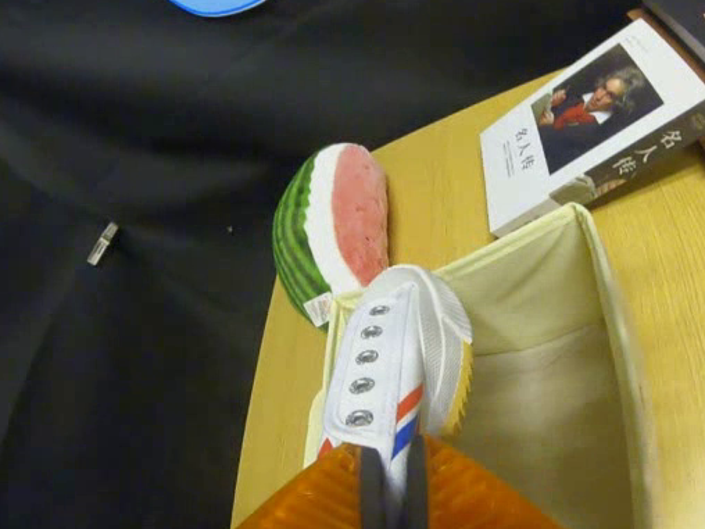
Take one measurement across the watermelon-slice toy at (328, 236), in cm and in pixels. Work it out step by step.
Actual span ~ 13.6 cm
Endpoints: (274, 236), (387, 236)
Span in the image = 387 - 274 = 113 px
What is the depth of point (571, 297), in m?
0.317
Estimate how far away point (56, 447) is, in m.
0.571
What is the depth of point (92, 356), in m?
0.712
